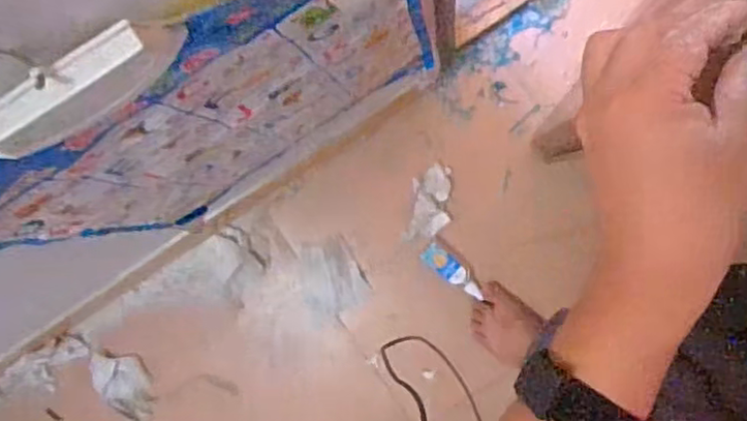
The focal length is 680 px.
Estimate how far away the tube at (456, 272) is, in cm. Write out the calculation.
Opposite edges: (423, 248), (484, 298)
Real size ≈ 14.0 cm
Apparent size = √((484 − 423)² + (298 − 248)²) = 79 px
Distance = focal length × real size / apparent size = 680 × 14.0 / 79 = 120.5 cm
